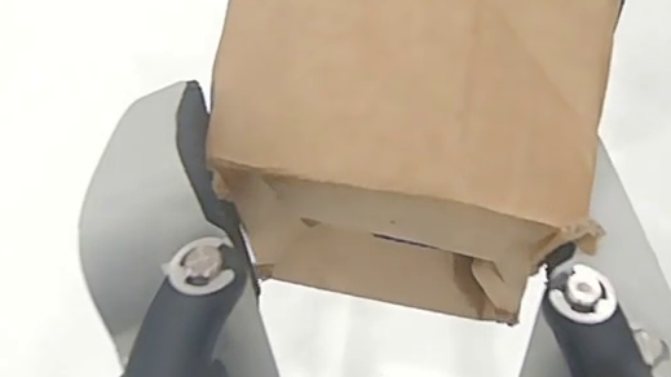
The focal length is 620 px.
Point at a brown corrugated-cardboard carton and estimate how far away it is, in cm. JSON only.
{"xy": [420, 60], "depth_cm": 11.2}
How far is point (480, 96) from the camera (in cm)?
10.9
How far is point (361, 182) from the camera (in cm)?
10.0
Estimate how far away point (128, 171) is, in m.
0.10
